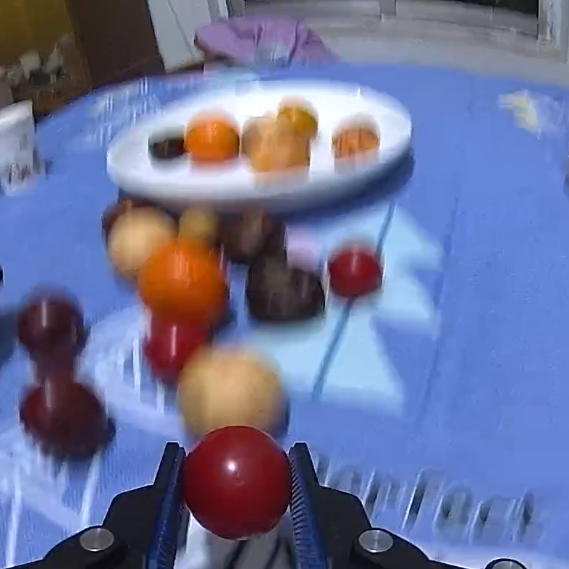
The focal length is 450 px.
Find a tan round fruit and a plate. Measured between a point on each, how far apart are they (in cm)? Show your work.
Tan round fruit: pixel (225, 387), depth ~ 16.7 cm
Plate: pixel (285, 188), depth ~ 25.9 cm
Difference in the image plane ~ 11.6 cm
Depth difference = 25.9 - 16.7 = 9.2 cm
Straight-line distance = sqrt(difference in the image plane**2 + depth difference**2) = sqrt(11.6**2 + 9.2**2) = 14.8 cm
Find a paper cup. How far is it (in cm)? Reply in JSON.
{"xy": [3, 135], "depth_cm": 38.0}
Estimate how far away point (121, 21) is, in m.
1.14
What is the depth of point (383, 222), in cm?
27.6
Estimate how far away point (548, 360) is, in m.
0.18
